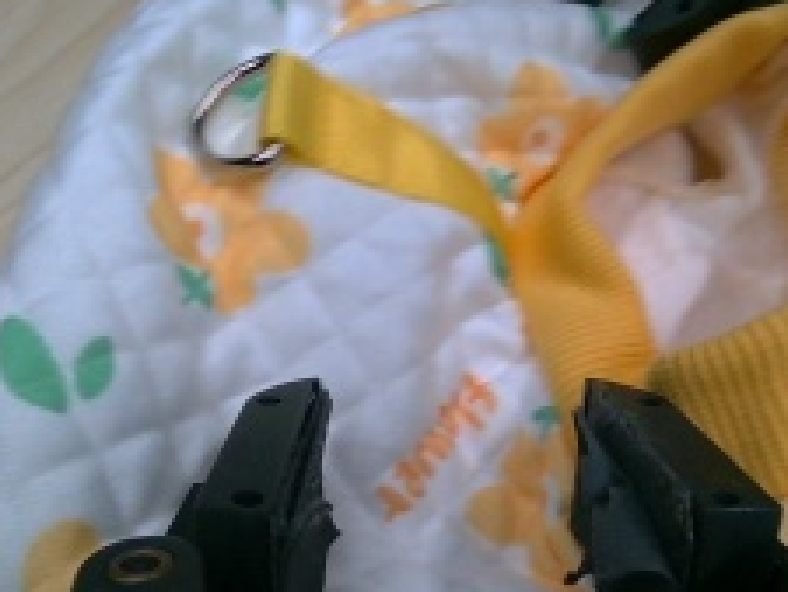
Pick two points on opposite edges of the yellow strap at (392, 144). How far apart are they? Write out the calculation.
Real span ≈ 1.2 cm
Edges: (371, 185), (405, 120)
Span in the image = √((405 − 371)² + (185 − 120)²) = 73 px
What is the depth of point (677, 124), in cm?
14.4
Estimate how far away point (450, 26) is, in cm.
14.6
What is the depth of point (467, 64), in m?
0.14
